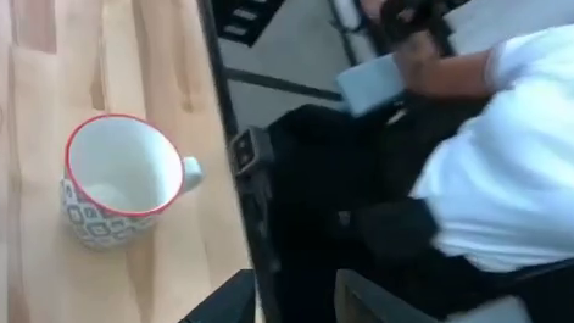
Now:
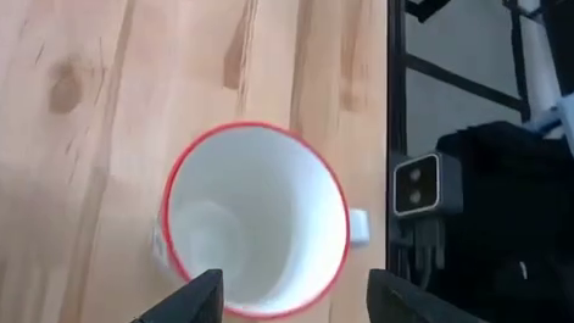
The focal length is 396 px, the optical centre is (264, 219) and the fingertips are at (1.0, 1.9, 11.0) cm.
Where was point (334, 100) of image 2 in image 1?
[177, 108]
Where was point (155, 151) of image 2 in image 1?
[54, 159]
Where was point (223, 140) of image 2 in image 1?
[93, 129]
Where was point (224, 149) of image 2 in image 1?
[99, 134]
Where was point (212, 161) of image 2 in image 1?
[94, 142]
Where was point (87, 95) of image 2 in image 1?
out of view
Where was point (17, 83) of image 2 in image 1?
out of view
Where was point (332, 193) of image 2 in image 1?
[170, 149]
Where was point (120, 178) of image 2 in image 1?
[31, 180]
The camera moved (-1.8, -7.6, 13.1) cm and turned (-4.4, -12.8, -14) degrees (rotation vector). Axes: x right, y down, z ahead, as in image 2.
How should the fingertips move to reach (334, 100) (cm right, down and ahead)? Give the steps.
Same point in image 1: (177, 108)
Lens distortion: small
With the camera's turn undone = (177, 108) rotated by (4.4, 12.8, 14) degrees = (298, 69)
Disparity in x = 298 - 334 = -36 px
Pixels from centre = 298 - 264 = 34 px
Depth = (focal length * move right - pixels from centre * move ahead) / disparity = (396 * (-1.8) - 34 * 13.1) / (-36) = (-712.8 - 445.4) / (-36) = -1158.2 / (-36) = 32.2 cm
Right of the camera = (x - centre x) * depth / focal length = (334 - 264) * 32.2 / 396 = 5.7 cm
Down from the camera = (y - centre y) * depth / focal length = (100 - 219) * 32.2 / 396 = -9.7 cm
From the fingertips = (right, down, depth) - fingertips = (5.7, -9.7, 32.2) - (1.0, 1.9, 11.0) = (4.7, -11.6, 21.2) cm
If I closed now, would that point be between the fingertips? no
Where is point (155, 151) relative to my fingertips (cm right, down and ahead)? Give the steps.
Same point in image 1: (54, 159)
Lens distortion: small
With the camera's turn undone = (54, 159) rotated by (4.4, 12.8, 14) degrees = (176, 98)
Disparity in y = 98 - 151 = -53 px
Pixels from centre = 98 - 219 = -121 px
Depth = (focal length * move down - pixels from centre * move ahead) / disparity = (396 * (-7.6) - (-121) * 13.1) / (-53) = (-3009.6 - (-1585.1)) / (-53) = -1424.5 / (-53) = 26.9 cm
Right of the camera = (x - centre x) * depth / focal length = (155 - 264) * 26.9 / 396 = -7.4 cm
Down from the camera = (y - centre y) * depth / focal length = (151 - 219) * 26.9 / 396 = -4.6 cm
From the fingertips = (right, down, depth) - fingertips = (-7.4, -4.6, 26.9) - (1.0, 1.9, 11.0) = (-8.4, -6.5, 15.9) cm
If I closed now, would that point be between the fingertips? no
